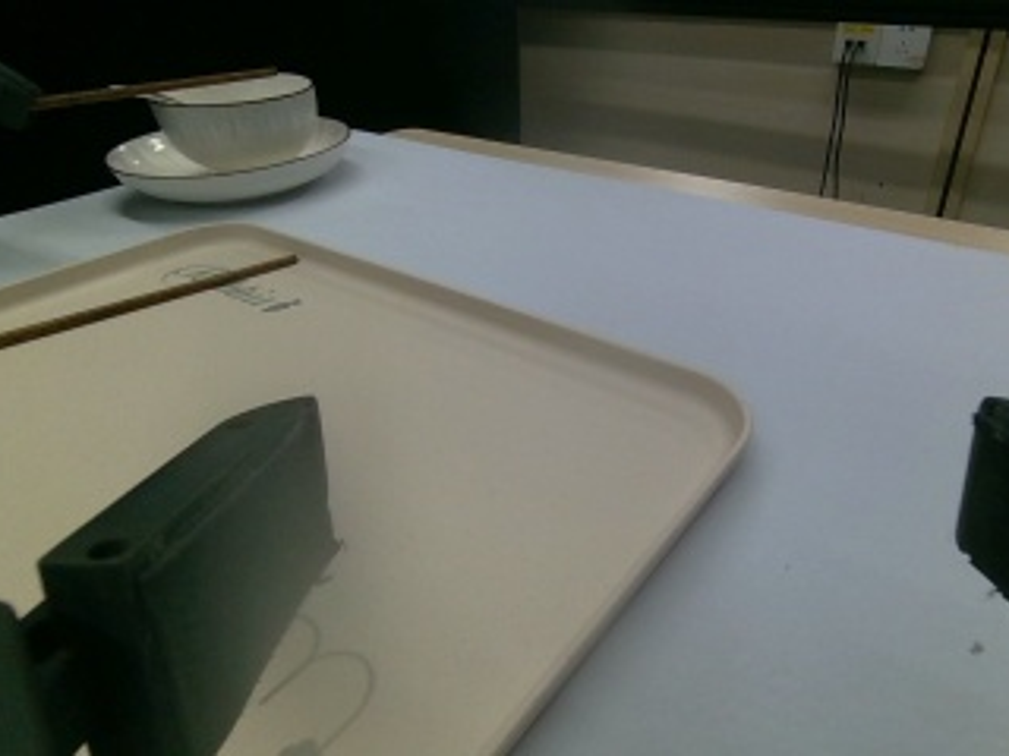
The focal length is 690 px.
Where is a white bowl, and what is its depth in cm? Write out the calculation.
Position in the image: (241, 124)
Edges: (167, 136), (316, 112)
Span in the image = √((316 − 167)² + (136 − 112)²) = 151 px
Physical span ≈ 10.3 cm
Depth = focal length × physical span ÷ span in the image = 690 × 10.3 ÷ 151 = 47.1 cm
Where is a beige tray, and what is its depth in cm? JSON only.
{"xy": [534, 448], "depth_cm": 25.6}
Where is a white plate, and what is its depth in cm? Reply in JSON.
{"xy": [152, 168], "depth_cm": 50.5}
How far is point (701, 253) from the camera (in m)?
0.404
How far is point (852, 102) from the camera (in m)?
1.507
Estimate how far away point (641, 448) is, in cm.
25.4
